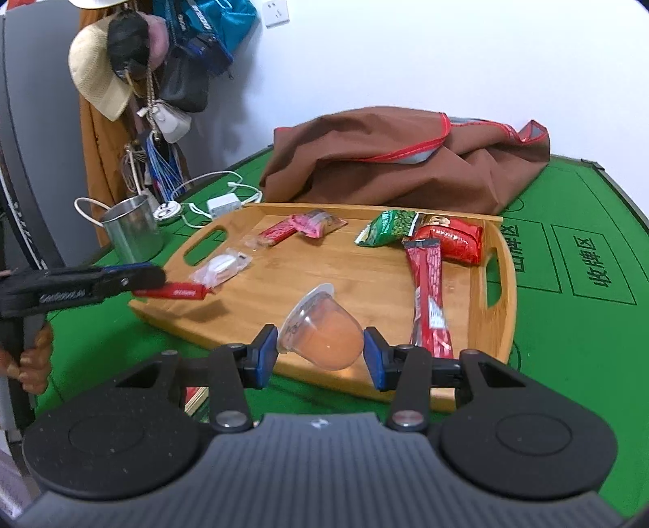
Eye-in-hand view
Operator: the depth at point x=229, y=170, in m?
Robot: Approximately 0.773 meters.
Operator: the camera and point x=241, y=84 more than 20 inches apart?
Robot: Yep.
